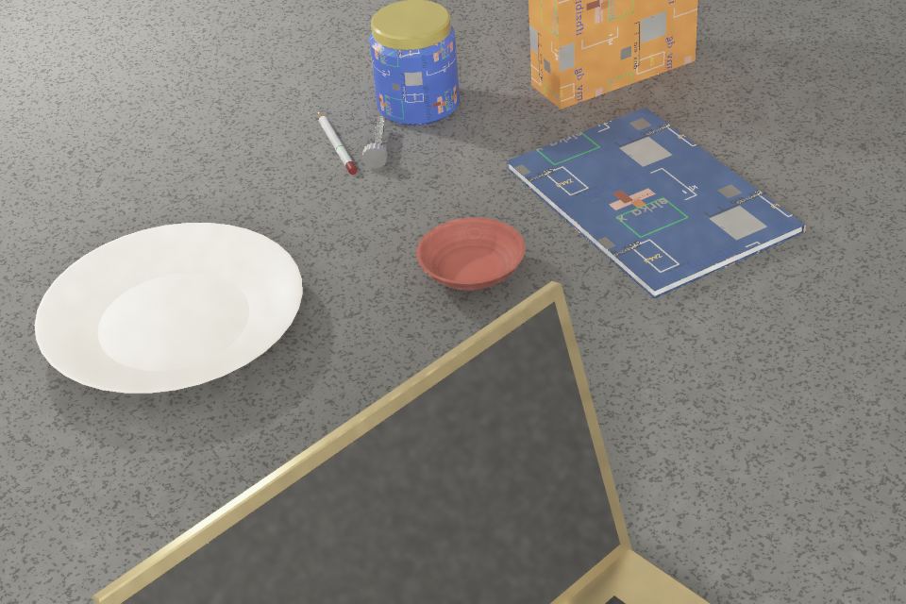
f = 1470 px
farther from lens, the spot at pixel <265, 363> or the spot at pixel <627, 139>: the spot at pixel <627, 139>
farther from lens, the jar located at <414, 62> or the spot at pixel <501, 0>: the spot at pixel <501, 0>
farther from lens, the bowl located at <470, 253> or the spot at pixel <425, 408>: the bowl located at <470, 253>
